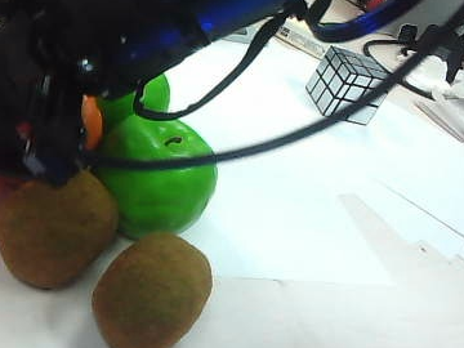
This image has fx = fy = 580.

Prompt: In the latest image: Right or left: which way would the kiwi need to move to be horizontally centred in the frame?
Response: right

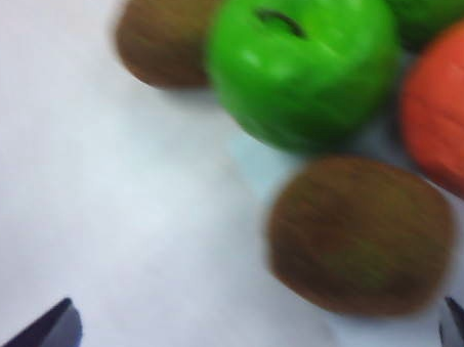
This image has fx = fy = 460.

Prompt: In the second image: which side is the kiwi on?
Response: right

